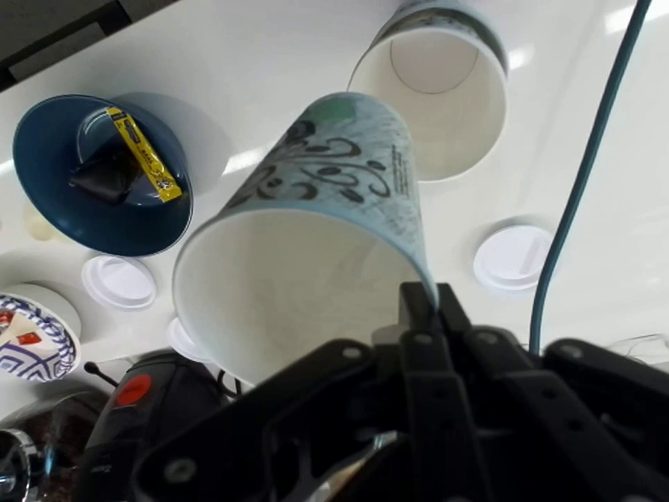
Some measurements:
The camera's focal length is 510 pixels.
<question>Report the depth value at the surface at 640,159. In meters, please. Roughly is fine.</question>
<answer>Approx. 0.50 m</answer>
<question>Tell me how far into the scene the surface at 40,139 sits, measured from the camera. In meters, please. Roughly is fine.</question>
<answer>Approx. 0.50 m</answer>
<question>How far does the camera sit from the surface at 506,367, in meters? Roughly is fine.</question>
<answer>Approx. 0.11 m</answer>
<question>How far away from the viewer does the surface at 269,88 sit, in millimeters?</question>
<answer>Approx. 498 mm</answer>
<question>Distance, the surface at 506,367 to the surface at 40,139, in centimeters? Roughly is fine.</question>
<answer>Approx. 53 cm</answer>
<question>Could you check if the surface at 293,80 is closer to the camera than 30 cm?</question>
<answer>No</answer>
